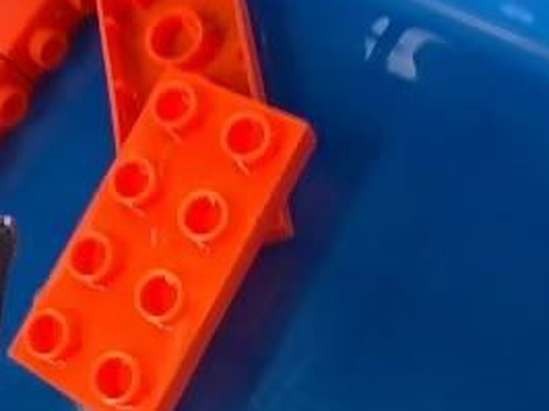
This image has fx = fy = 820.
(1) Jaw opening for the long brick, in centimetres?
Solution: 3.0 cm.
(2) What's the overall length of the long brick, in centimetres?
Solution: 6.0 cm.
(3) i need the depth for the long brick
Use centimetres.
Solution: 14.2 cm.
